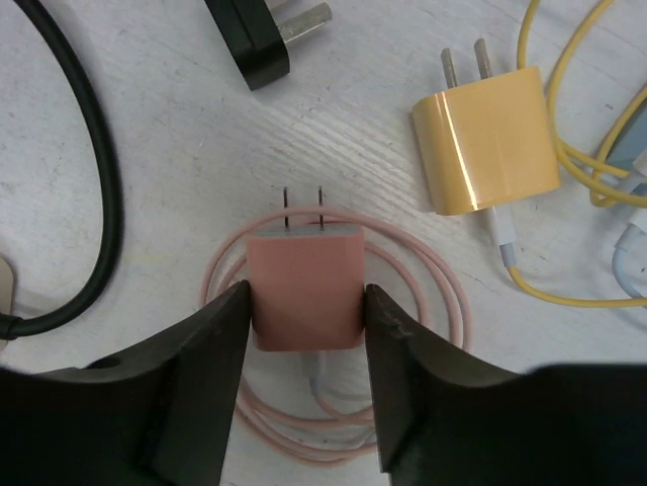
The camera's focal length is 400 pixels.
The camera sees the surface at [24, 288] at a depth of 0.166 m.
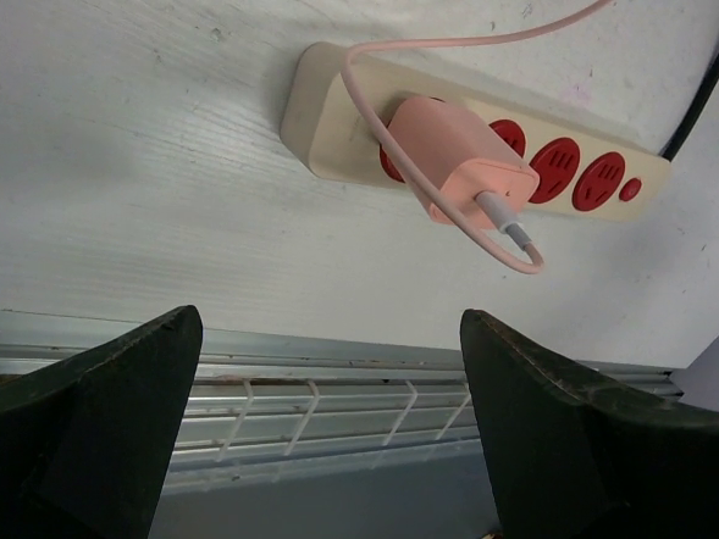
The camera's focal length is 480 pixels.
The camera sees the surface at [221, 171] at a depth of 0.198 m.
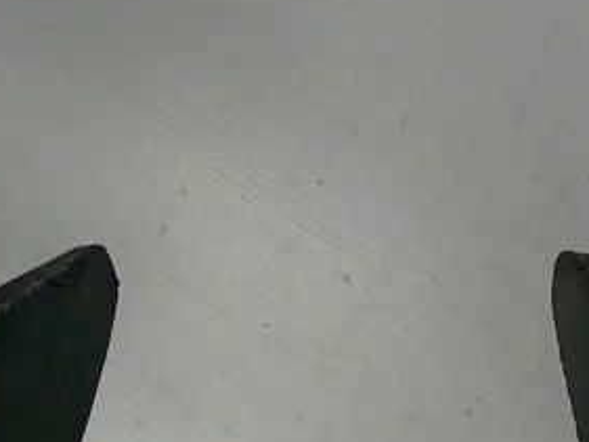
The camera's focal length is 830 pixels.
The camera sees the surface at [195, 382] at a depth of 0.373 m.
